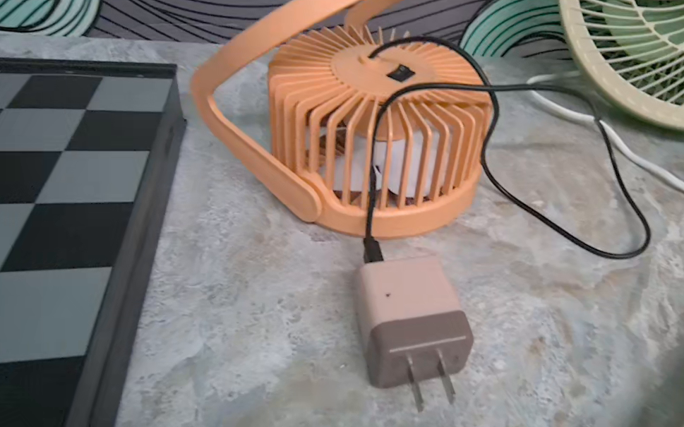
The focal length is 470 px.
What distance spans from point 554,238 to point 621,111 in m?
0.176

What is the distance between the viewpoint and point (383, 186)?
0.239 m

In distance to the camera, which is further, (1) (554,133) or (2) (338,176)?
(1) (554,133)

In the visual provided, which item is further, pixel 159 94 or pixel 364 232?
pixel 159 94

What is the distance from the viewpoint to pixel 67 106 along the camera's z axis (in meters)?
0.264

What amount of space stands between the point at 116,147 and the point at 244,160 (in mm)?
57

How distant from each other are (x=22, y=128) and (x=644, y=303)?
31.4 cm

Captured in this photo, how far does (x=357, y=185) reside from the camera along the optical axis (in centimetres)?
25.2

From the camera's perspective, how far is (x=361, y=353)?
0.204m

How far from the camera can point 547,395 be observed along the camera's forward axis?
18.9 centimetres

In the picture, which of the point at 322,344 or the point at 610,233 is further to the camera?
the point at 610,233

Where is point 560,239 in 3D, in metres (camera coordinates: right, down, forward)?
(0.125, 0.014, 0.254)

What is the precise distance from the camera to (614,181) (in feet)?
0.962

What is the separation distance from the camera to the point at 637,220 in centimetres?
26.6

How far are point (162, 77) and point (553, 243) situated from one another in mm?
243

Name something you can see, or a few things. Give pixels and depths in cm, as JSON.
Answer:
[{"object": "orange fan", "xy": [332, 69], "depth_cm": 25.8}]

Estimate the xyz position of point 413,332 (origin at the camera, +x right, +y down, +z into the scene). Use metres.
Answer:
(0.029, 0.043, 0.184)

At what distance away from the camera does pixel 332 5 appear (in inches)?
8.37
